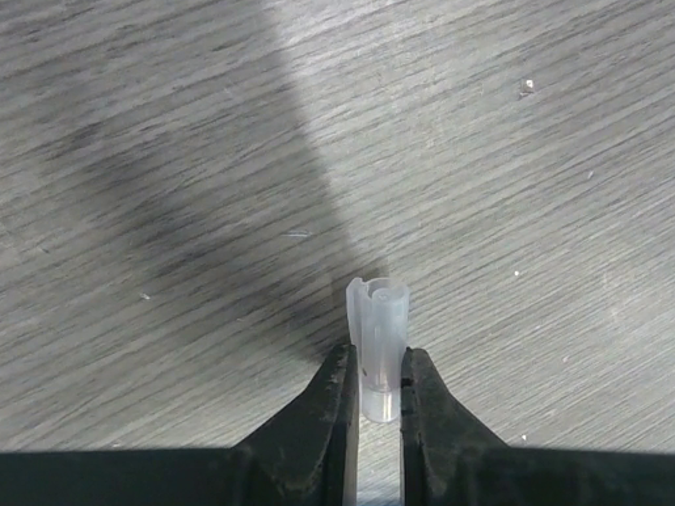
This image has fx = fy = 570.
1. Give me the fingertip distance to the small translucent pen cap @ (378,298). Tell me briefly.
0.018m in a straight line.
